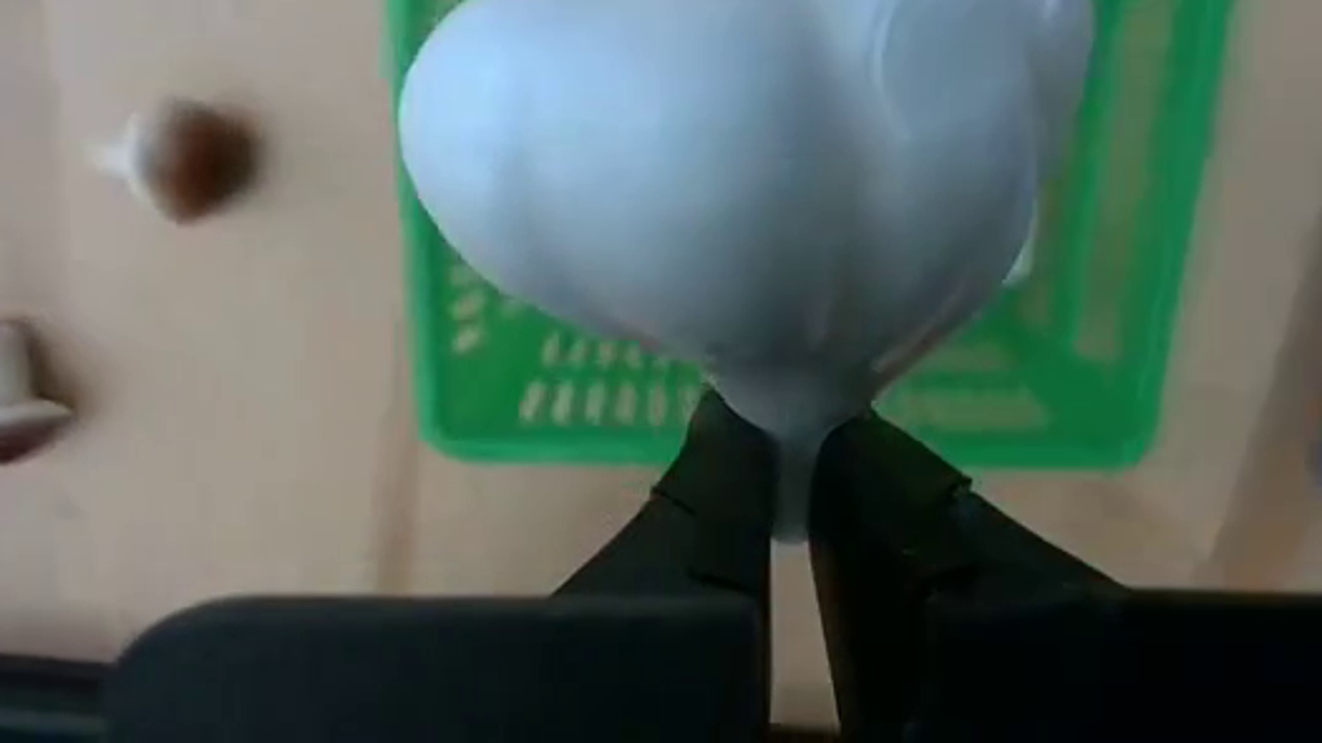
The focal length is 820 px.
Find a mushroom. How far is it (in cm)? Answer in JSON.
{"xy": [177, 154], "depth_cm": 18.4}
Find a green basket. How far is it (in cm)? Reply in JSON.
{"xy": [1033, 394], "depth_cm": 18.7}
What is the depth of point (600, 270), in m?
0.080
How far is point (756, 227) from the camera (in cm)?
7.6
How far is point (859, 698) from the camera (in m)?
0.076
